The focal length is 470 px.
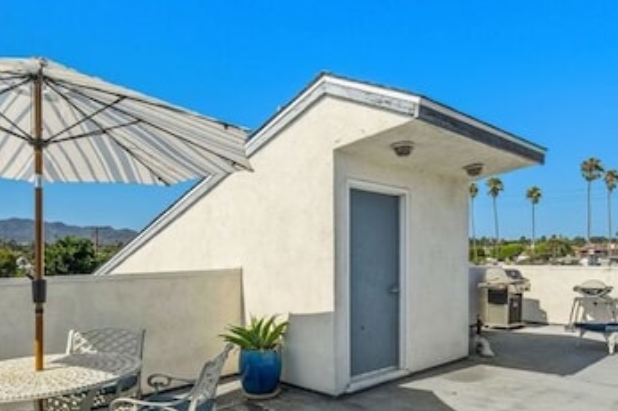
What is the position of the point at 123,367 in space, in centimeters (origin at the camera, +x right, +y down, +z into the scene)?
(-140, 125, 372)

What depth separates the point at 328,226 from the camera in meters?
5.75

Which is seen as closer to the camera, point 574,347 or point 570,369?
point 570,369

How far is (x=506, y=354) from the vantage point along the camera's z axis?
25.5 ft

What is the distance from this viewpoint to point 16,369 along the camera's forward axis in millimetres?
3684

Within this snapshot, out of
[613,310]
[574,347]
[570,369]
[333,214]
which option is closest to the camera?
[333,214]

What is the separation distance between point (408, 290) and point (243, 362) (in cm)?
253

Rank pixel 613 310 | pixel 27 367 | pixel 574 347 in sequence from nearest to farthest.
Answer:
pixel 27 367
pixel 574 347
pixel 613 310

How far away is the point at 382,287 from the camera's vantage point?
6527 mm

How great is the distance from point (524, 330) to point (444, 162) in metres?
5.57

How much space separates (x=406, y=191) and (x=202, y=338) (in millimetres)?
3557

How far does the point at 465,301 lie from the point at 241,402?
13.6 feet

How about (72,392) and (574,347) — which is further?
(574,347)

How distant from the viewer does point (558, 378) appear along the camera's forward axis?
625cm

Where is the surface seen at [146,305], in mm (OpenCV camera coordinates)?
(-2008, 1271, 6115)

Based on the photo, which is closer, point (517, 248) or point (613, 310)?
point (613, 310)

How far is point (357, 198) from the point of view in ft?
20.4

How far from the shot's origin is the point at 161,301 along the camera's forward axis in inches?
246

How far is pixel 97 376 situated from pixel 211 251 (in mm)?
4438

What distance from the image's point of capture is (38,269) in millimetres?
3781

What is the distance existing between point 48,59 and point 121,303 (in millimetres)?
3350

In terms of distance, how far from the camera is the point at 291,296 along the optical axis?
6262 millimetres

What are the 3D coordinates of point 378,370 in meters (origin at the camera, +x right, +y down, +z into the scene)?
(1.00, 2.31, 6.43)
